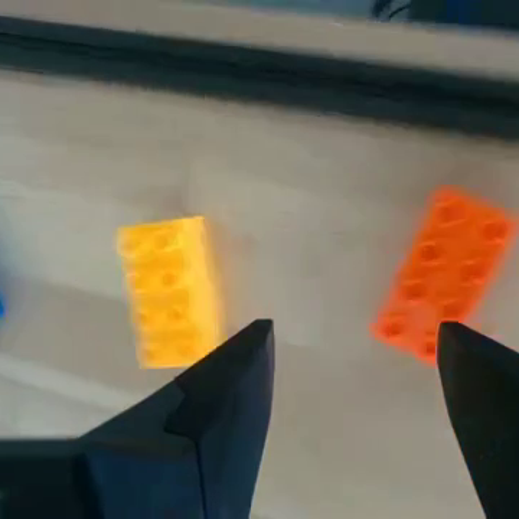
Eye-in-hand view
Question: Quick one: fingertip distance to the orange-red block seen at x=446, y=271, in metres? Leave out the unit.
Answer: 0.075

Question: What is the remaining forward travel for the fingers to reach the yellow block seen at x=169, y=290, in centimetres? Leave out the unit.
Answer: 8.6

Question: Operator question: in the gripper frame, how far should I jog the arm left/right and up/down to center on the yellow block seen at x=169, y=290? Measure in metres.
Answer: 0.074 to the left, then 0.027 down

